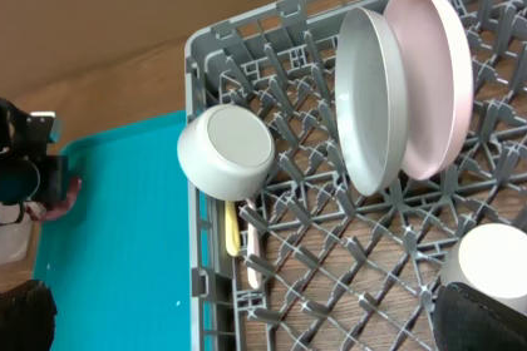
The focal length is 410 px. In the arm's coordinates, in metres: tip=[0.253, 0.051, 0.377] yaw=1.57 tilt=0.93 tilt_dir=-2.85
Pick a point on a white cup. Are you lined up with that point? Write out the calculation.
White cup: pixel (493, 261)
Spot straight below the gripper: (377, 336)
Offset right in the picture ≈ 0.101 m
Offset up in the picture ≈ 0.050 m
Picture right, in the arm's axes = (cos(yaw), sin(yaw)) = (cos(1.57), sin(1.57)) = (0.001, 1.000)
Picture up, in the arm's axes = (-sin(yaw), cos(yaw)) = (-1.000, 0.001)
Move = offset right × picture right + offset up × picture up = 0.101 × (0.001, 1.000) + 0.050 × (-1.000, 0.001) = (-0.050, 0.101) m
Goal = tip + move = (0.253, 0.051) + (-0.050, 0.101) = (0.203, 0.152) m
Distance to move = √((-0.050)² + 0.101²) = 0.113 m
Lined up (within 0.02 m)? 0.113 ≥ 0.02, so no
